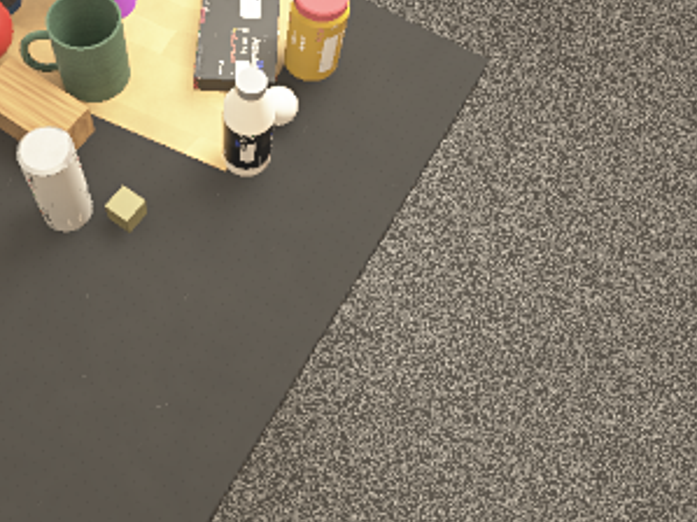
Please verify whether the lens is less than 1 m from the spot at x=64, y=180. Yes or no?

Yes.

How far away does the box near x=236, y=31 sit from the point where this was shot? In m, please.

0.895 m.

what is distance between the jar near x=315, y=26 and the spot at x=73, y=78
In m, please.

0.270 m.

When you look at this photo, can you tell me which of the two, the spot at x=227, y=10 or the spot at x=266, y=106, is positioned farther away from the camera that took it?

The spot at x=227, y=10.

